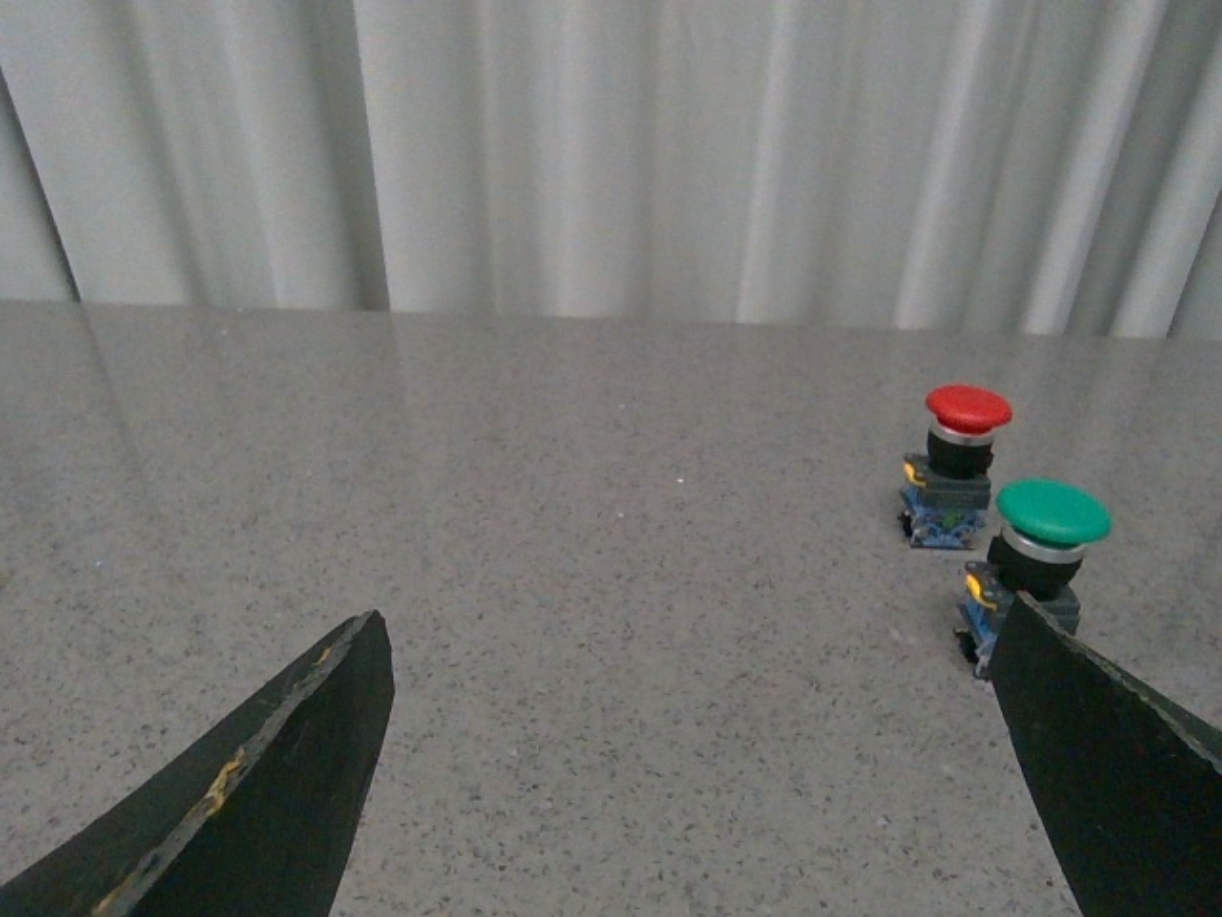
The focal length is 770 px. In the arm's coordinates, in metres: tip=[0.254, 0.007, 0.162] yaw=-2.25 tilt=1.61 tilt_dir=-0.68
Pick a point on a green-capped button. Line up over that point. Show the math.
Green-capped button: at (1043, 558)
Spot straight below the gripper: below the image
Error right in the image ≈ 0.151 m
Error up in the image ≈ 0.147 m
Image right, in the arm's axes = (cos(yaw), sin(yaw)) = (cos(-2.25), sin(-2.25)) = (-0.628, -0.778)
Image up, in the arm's axes = (-sin(yaw), cos(yaw)) = (0.778, -0.628)
Move = error right × image right + error up × image up = 0.151 × (-0.628, -0.778) + 0.147 × (0.778, -0.628) = (0.020, -0.210) m
New position = tip + move = (0.254, 0.007) + (0.020, -0.210) = (0.274, -0.203) m
Length of the move = √(0.020² + (-0.210)²) = 0.211 m
Lined up already (within 0.02 m)? 0.211 ≥ 0.02, so no
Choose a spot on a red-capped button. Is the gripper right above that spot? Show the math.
Red-capped button: at (957, 463)
Spot straight below the gripper: below the image
Error right in the image ≈ 0.159 m
Error up in the image ≈ 0.240 m
Image right, in the arm's axes = (cos(yaw), sin(yaw)) = (cos(-2.25), sin(-2.25)) = (-0.628, -0.778)
Image up, in the arm's axes = (-sin(yaw), cos(yaw)) = (0.778, -0.628)
Move = error right × image right + error up × image up = 0.159 × (-0.628, -0.778) + 0.240 × (0.778, -0.628) = (0.087, -0.274) m
New position = tip + move = (0.254, 0.007) + (0.087, -0.274) = (0.341, -0.267) m
Length of the move = √(0.087² + (-0.274)²) = 0.287 m
Lined up (within 0.02 m)? 0.287 ≥ 0.02, so no
